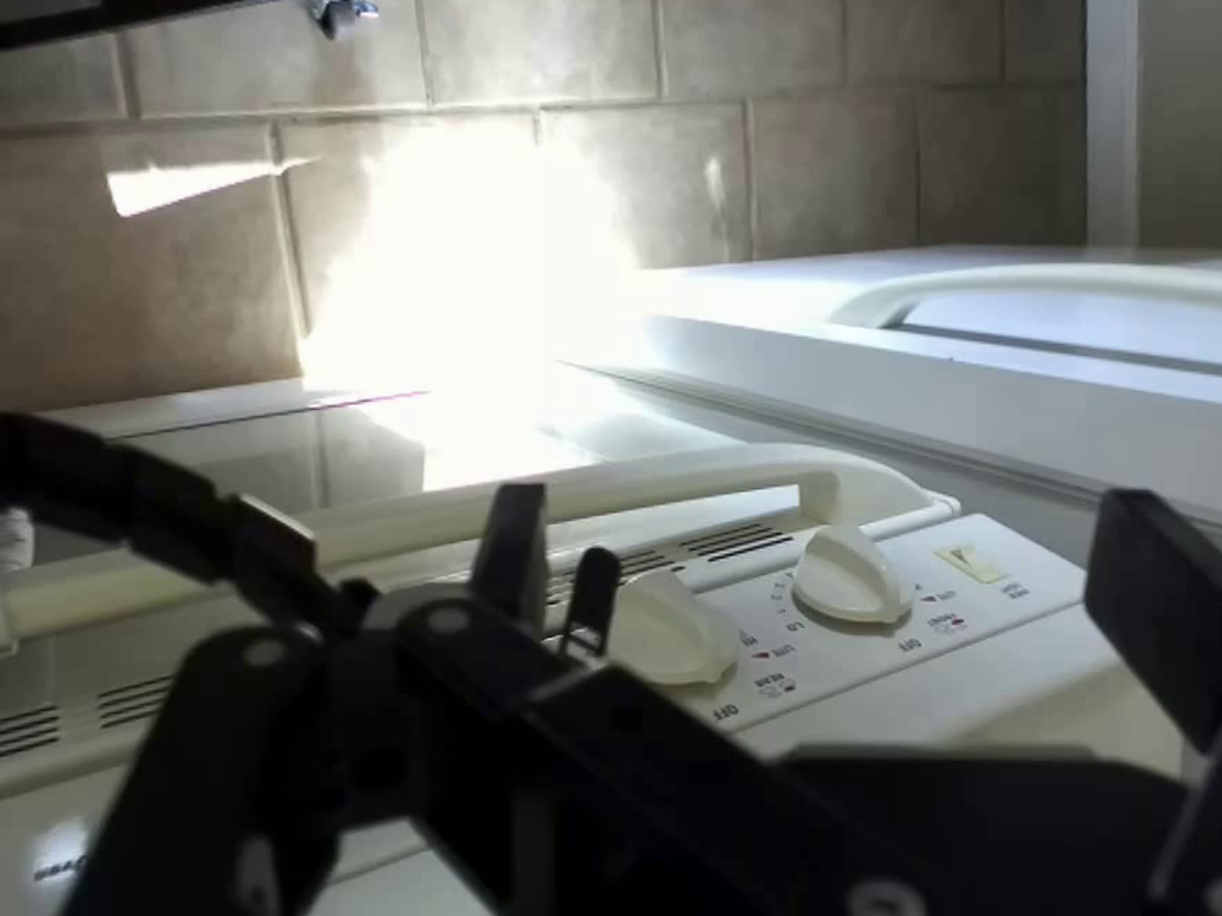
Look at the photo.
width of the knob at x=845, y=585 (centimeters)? 4.7 cm.
